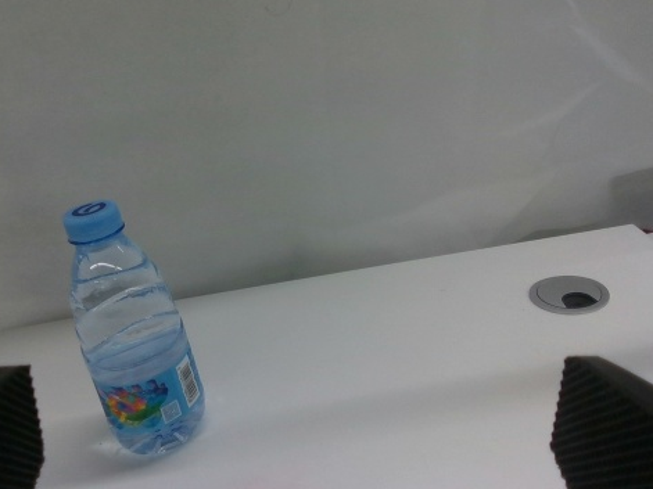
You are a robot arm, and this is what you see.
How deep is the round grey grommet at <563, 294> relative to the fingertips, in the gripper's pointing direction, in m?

Roughly 0.351 m.

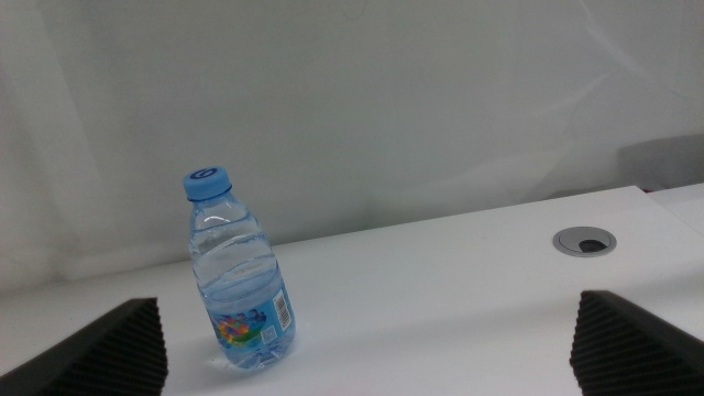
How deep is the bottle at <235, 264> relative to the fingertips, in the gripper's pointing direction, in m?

Roughly 0.228 m.

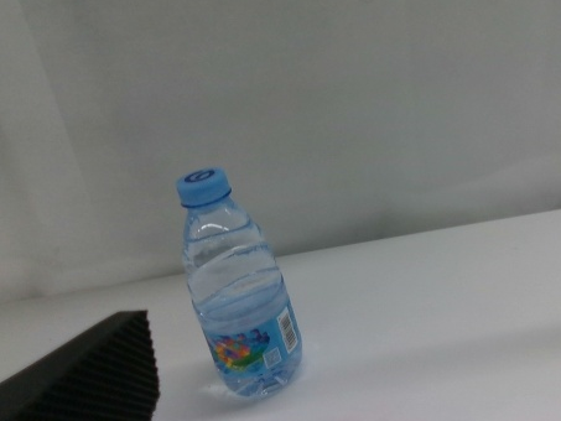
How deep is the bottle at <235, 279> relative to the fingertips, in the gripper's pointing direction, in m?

Roughly 0.228 m.

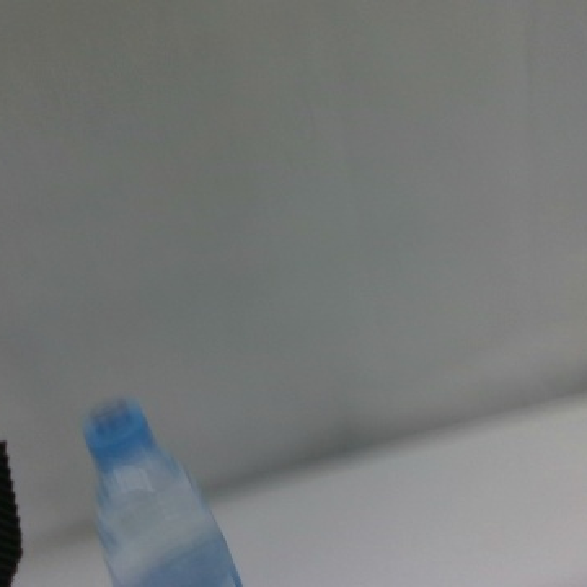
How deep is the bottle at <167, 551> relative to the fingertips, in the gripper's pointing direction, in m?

Roughly 0.206 m.

